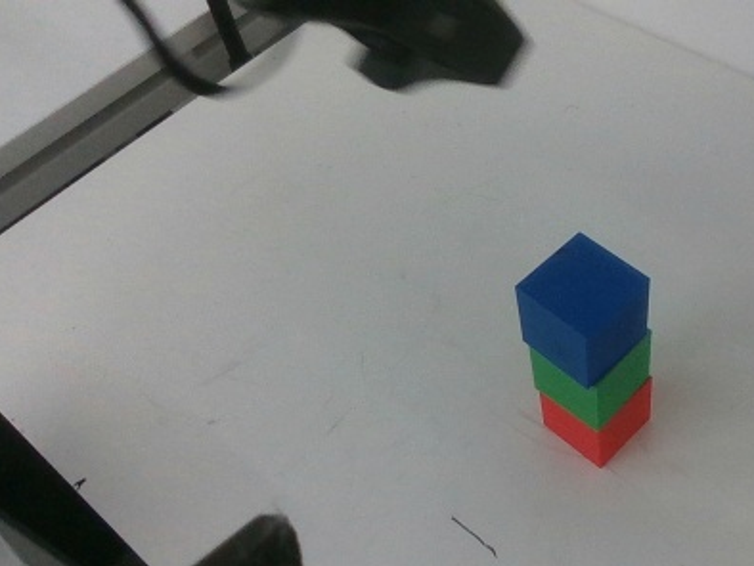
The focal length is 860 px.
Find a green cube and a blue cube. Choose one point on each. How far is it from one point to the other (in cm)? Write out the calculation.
Green cube: at (592, 402), depth ~ 48.1 cm
Blue cube: at (584, 295), depth ~ 43.8 cm
Difference across the image ~ 5.8 cm
Depth difference = 48.1 - 43.8 = 4.3 cm
Total distance = sqrt(difference across the image**2 + depth difference**2) = sqrt(5.8**2 + 4.3**2) = 7.2 cm
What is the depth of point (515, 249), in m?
0.653
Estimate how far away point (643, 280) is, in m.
0.437
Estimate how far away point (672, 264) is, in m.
0.630
